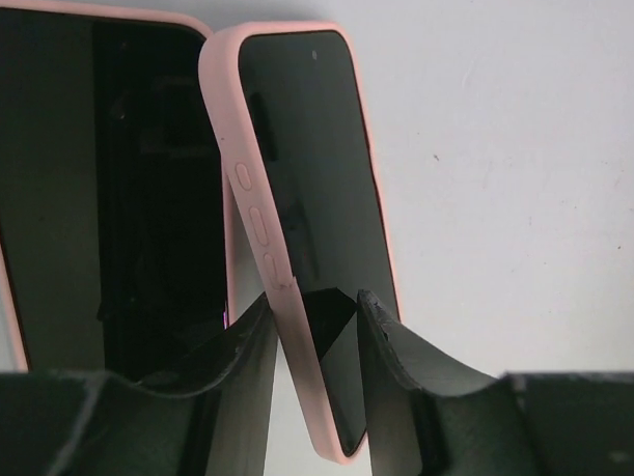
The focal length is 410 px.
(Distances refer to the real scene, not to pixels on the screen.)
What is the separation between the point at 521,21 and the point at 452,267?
117mm

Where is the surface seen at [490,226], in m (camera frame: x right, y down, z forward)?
(0.089, -0.006, 0.206)

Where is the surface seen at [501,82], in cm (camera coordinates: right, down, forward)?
(8.5, -7.1, 18.5)

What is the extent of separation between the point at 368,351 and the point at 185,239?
0.257 ft

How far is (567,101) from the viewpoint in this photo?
201 mm

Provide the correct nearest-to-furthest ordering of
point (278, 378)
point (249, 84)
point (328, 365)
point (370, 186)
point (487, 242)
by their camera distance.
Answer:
point (249, 84)
point (328, 365)
point (370, 186)
point (278, 378)
point (487, 242)

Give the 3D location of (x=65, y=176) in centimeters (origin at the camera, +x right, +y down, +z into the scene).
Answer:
(-8.0, -2.0, 13.0)

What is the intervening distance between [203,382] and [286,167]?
0.066 meters

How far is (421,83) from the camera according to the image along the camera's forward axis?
171 millimetres

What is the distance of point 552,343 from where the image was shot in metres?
0.249

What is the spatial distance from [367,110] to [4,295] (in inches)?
5.74

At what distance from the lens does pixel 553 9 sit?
7.23 inches

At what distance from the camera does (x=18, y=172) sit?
12.6cm

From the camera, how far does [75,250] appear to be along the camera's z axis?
0.448 ft

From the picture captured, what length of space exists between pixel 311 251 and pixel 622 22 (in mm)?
203

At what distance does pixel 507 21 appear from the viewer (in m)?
0.177

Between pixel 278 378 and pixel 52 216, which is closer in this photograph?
pixel 52 216

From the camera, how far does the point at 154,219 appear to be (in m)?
0.142

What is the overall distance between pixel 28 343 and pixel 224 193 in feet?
0.279

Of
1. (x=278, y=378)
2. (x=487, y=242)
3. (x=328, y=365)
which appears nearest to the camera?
(x=328, y=365)

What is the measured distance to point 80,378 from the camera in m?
0.035

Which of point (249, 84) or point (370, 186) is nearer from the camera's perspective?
point (249, 84)

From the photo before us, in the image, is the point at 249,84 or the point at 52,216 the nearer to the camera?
the point at 249,84
